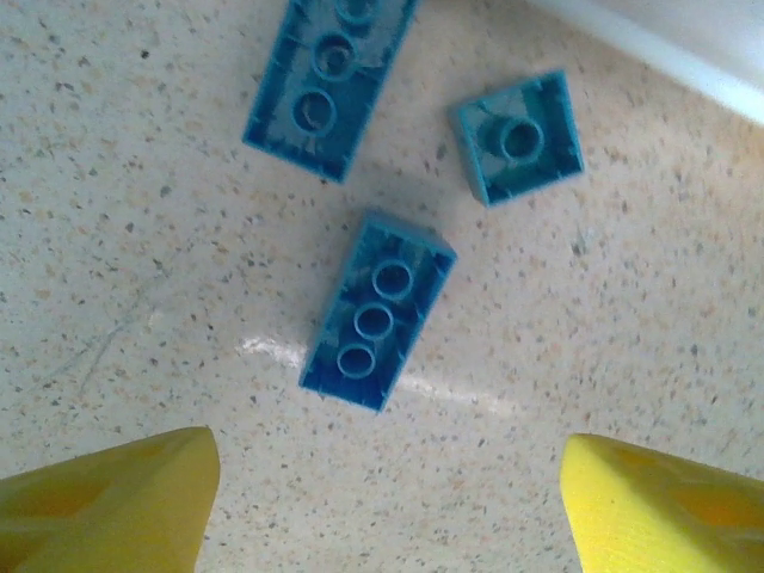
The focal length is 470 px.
Question: From the camera's view, which side of the blue brick at 516,131 should you push, left or right, to slide it toward the blue lego at 336,48?
Answer: right

Question: If the blue lego at 336,48 is towed to the right on screen, is it being pulled toward the blue brick at 516,131?
Answer: yes

